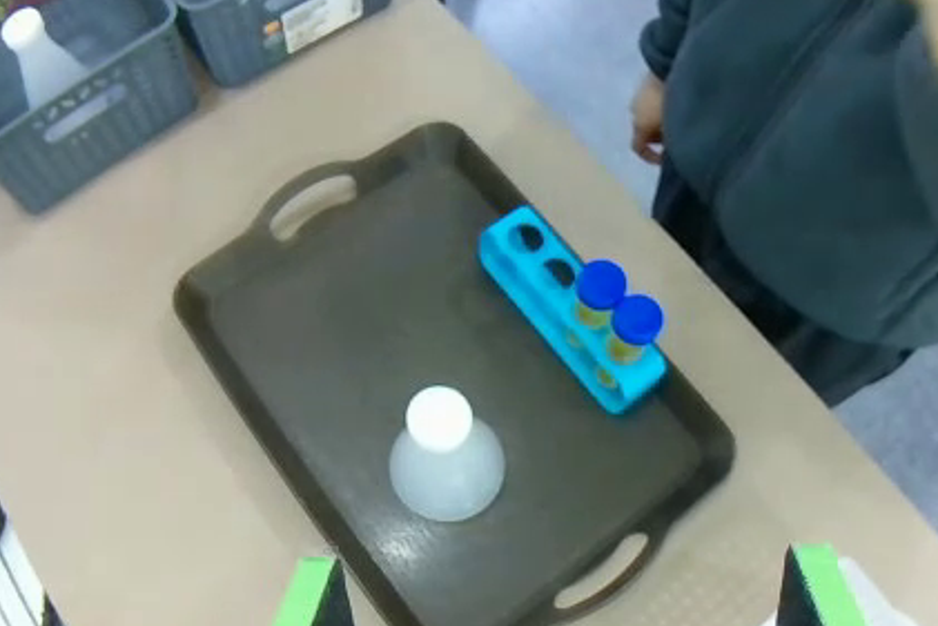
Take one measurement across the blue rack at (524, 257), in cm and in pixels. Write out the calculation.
True size: about 17.2 cm
Opposite edges: (493, 223), (643, 393)
Size in the image = sqrt((643 - 493)^2 + (393 - 223)^2) = 227 px
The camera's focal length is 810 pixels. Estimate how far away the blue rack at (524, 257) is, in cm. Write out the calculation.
Depth = focal length * true size / size in the image = 810 * 17.2 / 227 = 61.4 cm
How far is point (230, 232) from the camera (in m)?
0.66
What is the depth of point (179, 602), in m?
0.54
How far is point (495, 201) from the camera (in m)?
0.68
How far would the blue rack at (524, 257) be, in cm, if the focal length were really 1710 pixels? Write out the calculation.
Depth = focal length * true size / size in the image = 1710 * 17.2 / 227 = 129.6 cm
